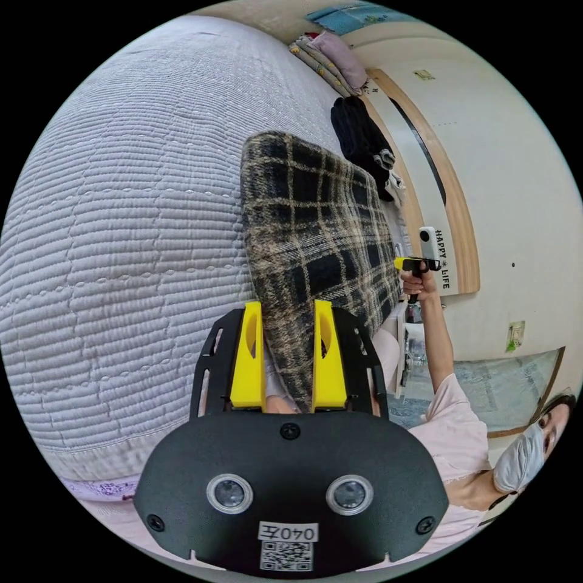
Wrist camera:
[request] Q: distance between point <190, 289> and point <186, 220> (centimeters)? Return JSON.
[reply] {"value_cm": 6.5}
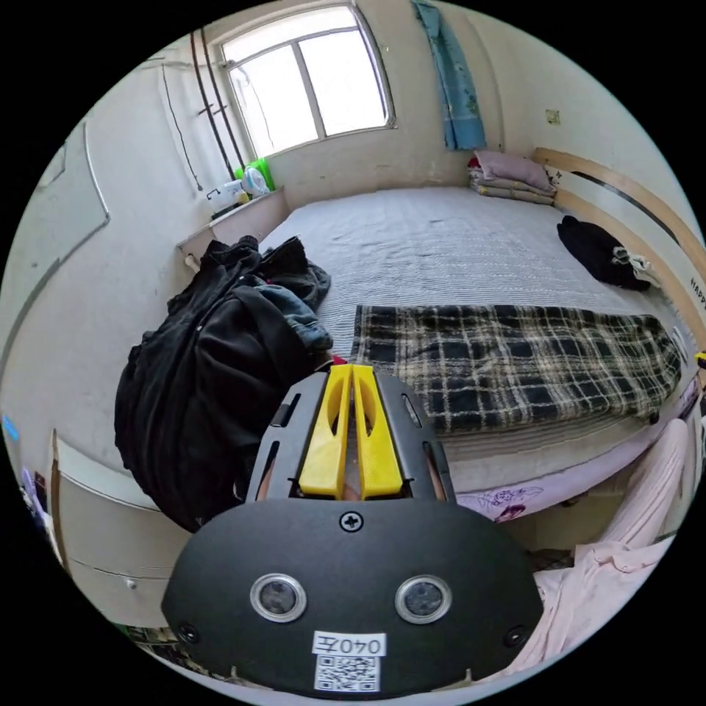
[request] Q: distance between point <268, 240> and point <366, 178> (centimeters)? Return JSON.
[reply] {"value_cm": 124.7}
